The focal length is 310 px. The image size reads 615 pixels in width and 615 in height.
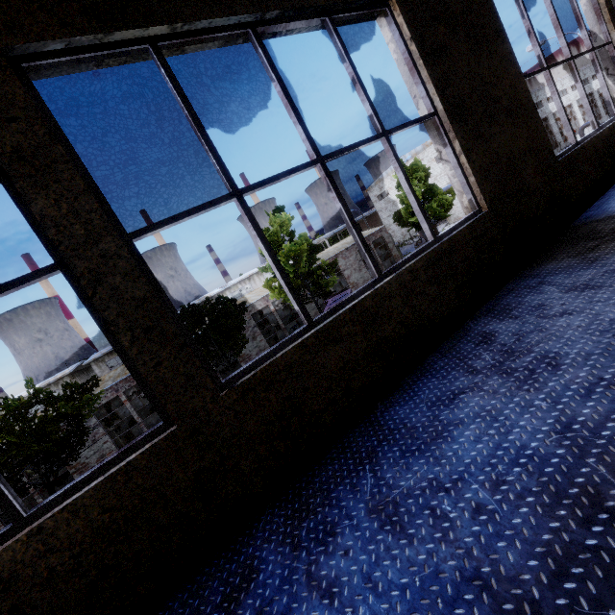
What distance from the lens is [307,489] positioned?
2291mm

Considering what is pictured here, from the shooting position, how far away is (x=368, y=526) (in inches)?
69.1

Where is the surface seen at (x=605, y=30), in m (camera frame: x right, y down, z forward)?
(5.78, -5.37, 5.96)

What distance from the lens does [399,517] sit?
1.71 meters

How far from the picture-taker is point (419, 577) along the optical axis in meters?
1.39

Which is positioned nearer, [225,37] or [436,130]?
[225,37]

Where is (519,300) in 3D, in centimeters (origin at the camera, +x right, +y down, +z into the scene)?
(226, -8, 328)

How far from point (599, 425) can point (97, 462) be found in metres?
24.8

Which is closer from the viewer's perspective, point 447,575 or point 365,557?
point 447,575

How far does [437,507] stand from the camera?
1.64 metres

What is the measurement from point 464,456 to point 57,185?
306cm

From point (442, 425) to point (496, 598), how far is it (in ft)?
3.47

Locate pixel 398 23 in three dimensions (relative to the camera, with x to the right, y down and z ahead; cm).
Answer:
(104, -326, 353)

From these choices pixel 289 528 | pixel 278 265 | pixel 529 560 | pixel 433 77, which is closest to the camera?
pixel 529 560

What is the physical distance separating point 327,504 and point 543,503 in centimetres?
123

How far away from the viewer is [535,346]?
2.45m

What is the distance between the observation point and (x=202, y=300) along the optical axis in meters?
43.8

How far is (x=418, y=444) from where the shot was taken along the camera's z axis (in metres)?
2.13

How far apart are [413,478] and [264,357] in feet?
4.41

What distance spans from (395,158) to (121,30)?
8.45ft

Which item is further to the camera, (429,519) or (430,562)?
(429,519)

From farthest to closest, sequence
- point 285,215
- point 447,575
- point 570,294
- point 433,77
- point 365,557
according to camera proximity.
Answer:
1. point 285,215
2. point 433,77
3. point 570,294
4. point 365,557
5. point 447,575

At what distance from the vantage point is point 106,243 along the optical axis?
2064 mm
